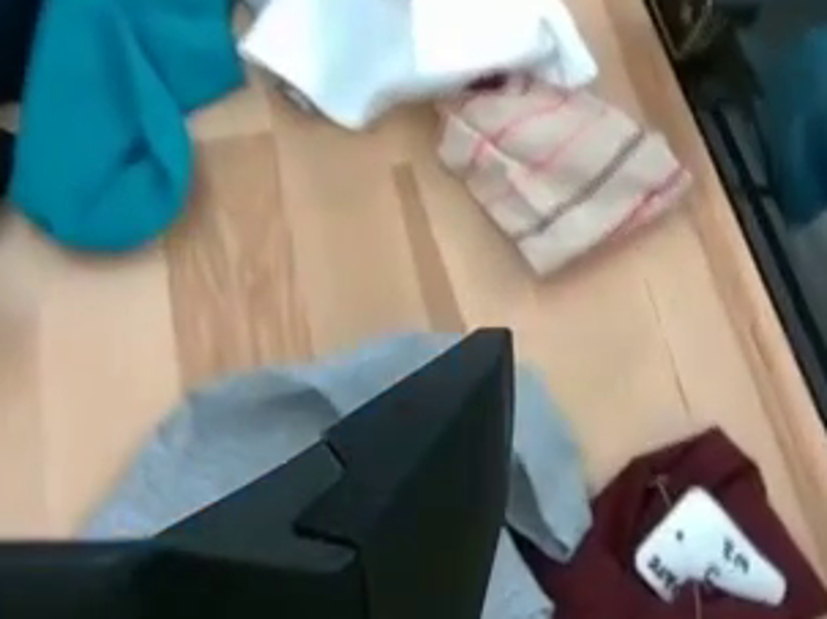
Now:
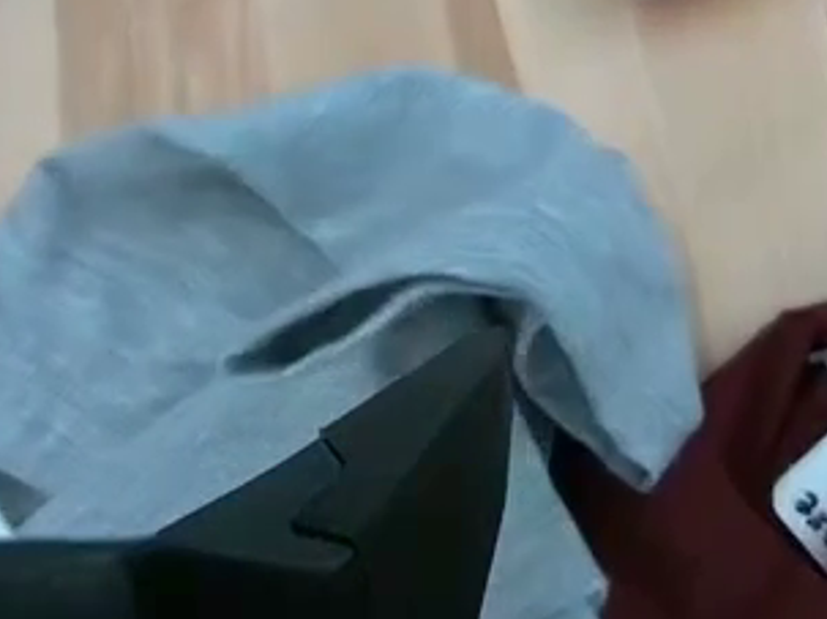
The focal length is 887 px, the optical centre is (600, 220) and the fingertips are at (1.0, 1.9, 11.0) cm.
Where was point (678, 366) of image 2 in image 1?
[578, 491]
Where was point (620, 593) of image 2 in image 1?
[560, 610]
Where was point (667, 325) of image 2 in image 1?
[570, 468]
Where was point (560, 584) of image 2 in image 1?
[526, 606]
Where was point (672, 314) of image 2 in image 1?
[572, 463]
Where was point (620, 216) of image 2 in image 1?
[545, 411]
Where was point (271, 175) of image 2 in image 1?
[344, 394]
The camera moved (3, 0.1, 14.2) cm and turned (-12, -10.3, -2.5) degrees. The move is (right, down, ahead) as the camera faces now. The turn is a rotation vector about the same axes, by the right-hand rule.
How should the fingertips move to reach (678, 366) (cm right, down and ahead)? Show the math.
Same point in image 1: (578, 491)
Lens distortion: small
Corrected for the turn = (578, 491) rotated by (12, 10.3, 2.5) degrees = (729, 301)
Disparity in y = 301 - 366 = -65 px
Pixels from centre = 301 - 220 = 81 px
Depth = (focal length * move down - pixels from centre * move ahead) / disparity = (887 * 0.1 - 81 * 14.2) / (-65) = (88.7 - 1150.2) / (-65) = -1061.5 / (-65) = 16.3 cm
Right of the camera = (x - centre x) * depth / focal length = (678 - 600) * 16.3 / 887 = 1.4 cm
Down from the camera = (y - centre y) * depth / focal length = (366 - 220) * 16.3 / 887 = 2.7 cm
Offset = (right, down, depth) - fingertips = (1.4, 2.7, 16.3) - (1.0, 1.9, 11.0) = (0.4, 0.8, 5.3) cm
If I closed now, would that point be between the fingertips? no
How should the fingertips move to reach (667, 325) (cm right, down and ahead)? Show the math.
Same point in image 1: (570, 468)
Lens distortion: small
Corrected for the turn = (570, 468) rotated by (12, 10.3, 2.5) degrees = (723, 279)
Disparity in x = 723 - 667 = 56 px
Pixels from centre = 723 - 600 = 123 px
Depth = (focal length * move right - pixels from centre * move ahead) / disparity = (887 * 3 - 123 * 14.2) / 56 = (2661 - 1746.6) / 56 = 914.4 / 56 = 16.3 cm
Right of the camera = (x - centre x) * depth / focal length = (667 - 600) * 16.3 / 887 = 1.2 cm
Down from the camera = (y - centre y) * depth / focal length = (325 - 220) * 16.3 / 887 = 1.9 cm
Offset = (right, down, depth) - fingertips = (1.2, 1.9, 16.3) - (1.0, 1.9, 11.0) = (0.2, 0.0, 5.3) cm
If I closed now, would that point be between the fingertips? no
